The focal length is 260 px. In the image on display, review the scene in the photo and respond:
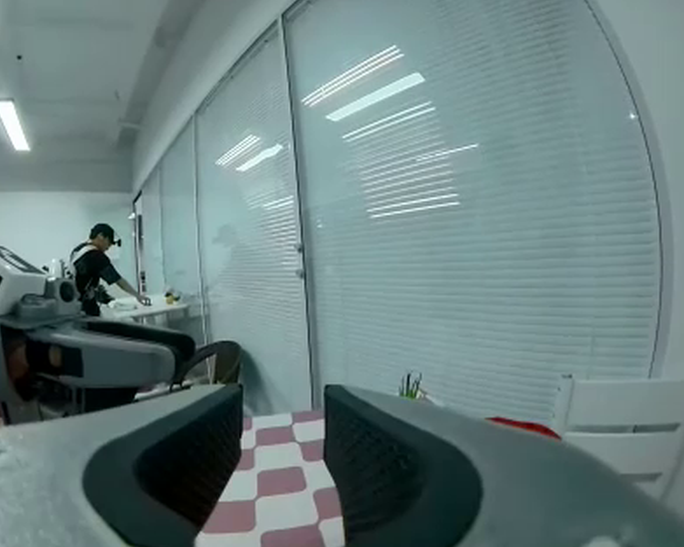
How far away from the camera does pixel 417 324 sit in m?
0.82

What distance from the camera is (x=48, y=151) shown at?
2118 millimetres

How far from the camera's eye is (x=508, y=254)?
0.65m

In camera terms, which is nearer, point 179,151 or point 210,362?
point 210,362

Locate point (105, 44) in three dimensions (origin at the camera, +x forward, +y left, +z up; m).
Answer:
(1.345, 2.167, 2.279)

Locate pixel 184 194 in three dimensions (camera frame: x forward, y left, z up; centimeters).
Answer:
(191.9, 132.6, 67.8)

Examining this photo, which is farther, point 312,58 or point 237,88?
point 237,88

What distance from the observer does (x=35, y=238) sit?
2131 millimetres

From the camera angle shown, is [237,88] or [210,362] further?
[210,362]

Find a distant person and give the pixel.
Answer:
(100,263)

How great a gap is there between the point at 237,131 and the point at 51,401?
63.23 inches

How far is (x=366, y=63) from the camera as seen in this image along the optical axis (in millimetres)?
801

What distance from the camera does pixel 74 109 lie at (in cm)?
186.1

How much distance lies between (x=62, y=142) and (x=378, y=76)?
4.68 metres

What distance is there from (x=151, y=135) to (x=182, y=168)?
4.372 ft

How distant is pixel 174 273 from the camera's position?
221.5cm

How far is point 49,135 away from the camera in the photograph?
1.98 metres

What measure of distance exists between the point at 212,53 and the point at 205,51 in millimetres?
182
